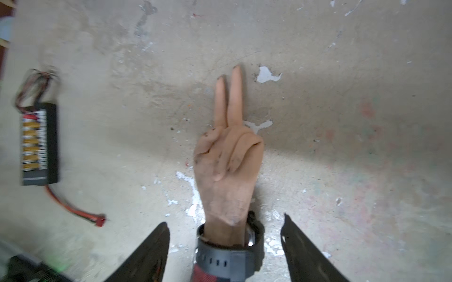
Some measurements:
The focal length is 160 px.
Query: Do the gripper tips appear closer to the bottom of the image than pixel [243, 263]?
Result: no
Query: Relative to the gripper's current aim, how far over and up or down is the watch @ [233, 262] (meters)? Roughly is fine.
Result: 0.01 m right, 0.06 m down
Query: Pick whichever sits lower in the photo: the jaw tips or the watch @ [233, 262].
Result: the watch @ [233, 262]
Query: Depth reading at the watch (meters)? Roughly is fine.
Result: 0.14 m
